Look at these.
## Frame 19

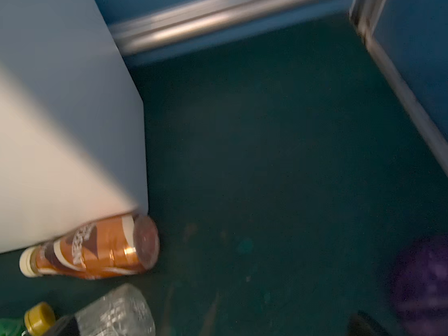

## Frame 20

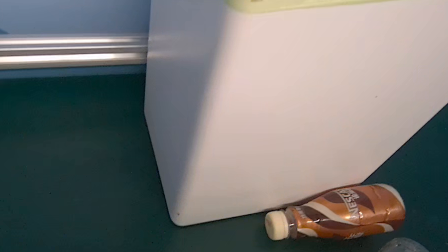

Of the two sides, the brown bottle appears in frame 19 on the left.
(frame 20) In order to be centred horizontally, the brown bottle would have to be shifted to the left.
